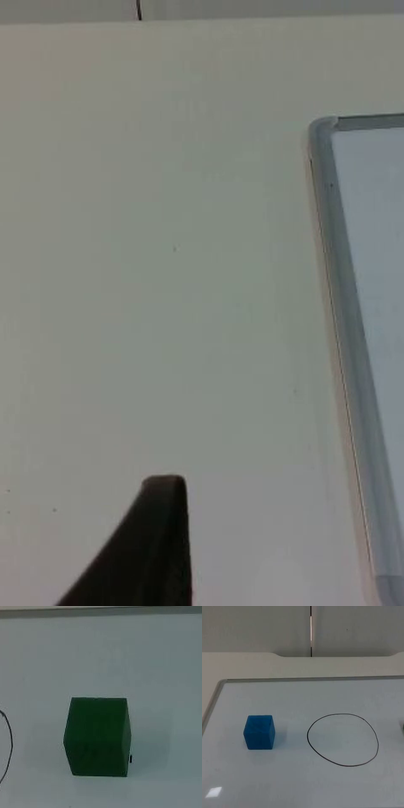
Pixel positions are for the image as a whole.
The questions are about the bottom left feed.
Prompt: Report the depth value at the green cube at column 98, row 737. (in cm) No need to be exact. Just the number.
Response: 43

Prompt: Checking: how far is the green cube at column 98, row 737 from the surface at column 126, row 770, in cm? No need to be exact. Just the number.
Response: 5

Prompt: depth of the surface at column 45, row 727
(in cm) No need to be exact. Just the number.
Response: 52

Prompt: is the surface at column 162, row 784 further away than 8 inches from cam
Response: Yes.

